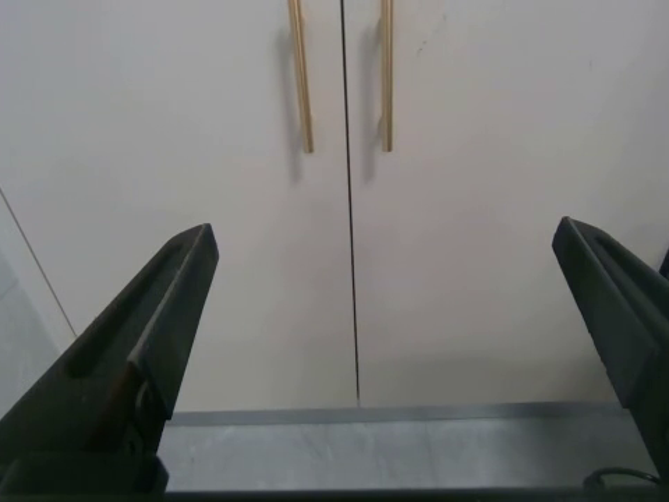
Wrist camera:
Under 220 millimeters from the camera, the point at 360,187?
no
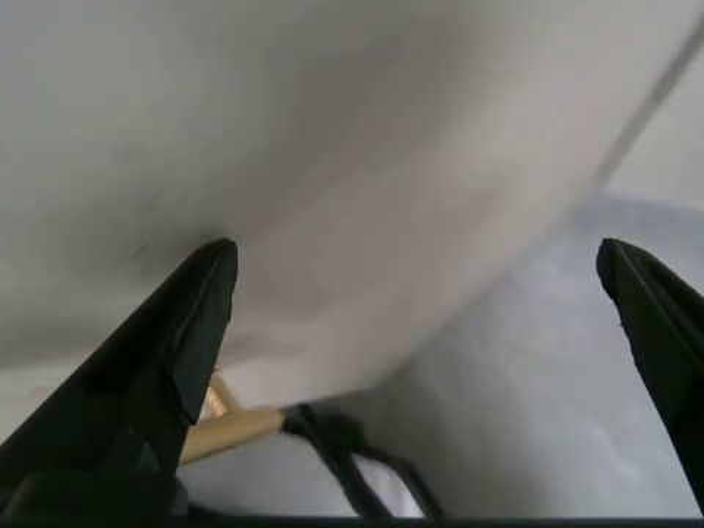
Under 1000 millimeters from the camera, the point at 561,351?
yes
